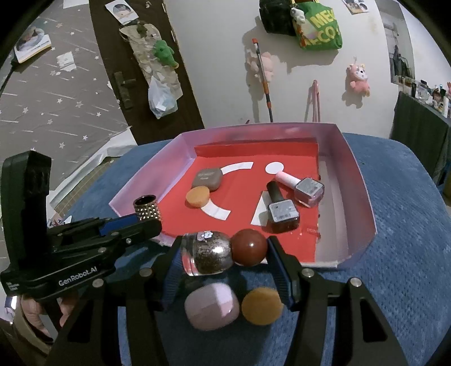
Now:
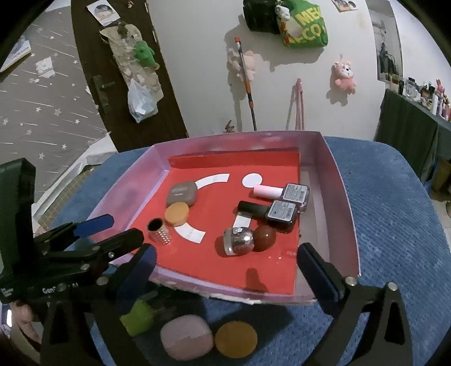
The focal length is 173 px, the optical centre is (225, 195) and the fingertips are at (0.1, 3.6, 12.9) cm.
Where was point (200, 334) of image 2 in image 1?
[227, 300]
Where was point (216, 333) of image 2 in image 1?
[243, 300]
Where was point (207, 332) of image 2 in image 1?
[234, 298]
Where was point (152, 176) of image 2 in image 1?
[178, 163]
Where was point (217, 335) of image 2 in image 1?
[243, 302]
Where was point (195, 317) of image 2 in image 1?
[222, 285]
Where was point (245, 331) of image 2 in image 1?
[270, 297]
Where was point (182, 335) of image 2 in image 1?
[208, 302]
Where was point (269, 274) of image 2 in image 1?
[290, 248]
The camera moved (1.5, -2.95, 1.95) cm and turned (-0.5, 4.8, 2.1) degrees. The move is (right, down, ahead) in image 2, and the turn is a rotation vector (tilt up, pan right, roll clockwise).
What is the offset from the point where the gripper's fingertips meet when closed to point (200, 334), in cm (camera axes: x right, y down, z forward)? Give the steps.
Match in image 1: (227, 300)
Lens distortion: too large to triangulate
Depth ≈ 11.6 cm
Right of the camera ≈ -2.3 cm
Down from the camera ≈ 12.3 cm
From the fingertips = (right, down, depth) − fingertips = (-2.3, 12.3, 11.6) − (0.1, 3.6, 12.9) = (-2.4, 8.7, -1.3) cm
If I closed now, would that point be between the fingertips? no
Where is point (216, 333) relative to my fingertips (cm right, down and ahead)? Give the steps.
Match in image 1: (243, 300)
Lens distortion: too large to triangulate
Depth ≈ 11.9 cm
Right of the camera ≈ -0.8 cm
Down from the camera ≈ 12.5 cm
From the fingertips = (right, down, depth) − fingertips = (-0.8, 12.5, 11.9) − (0.1, 3.6, 12.9) = (-0.9, 8.9, -1.0) cm
If I closed now, would that point be between the fingertips? no
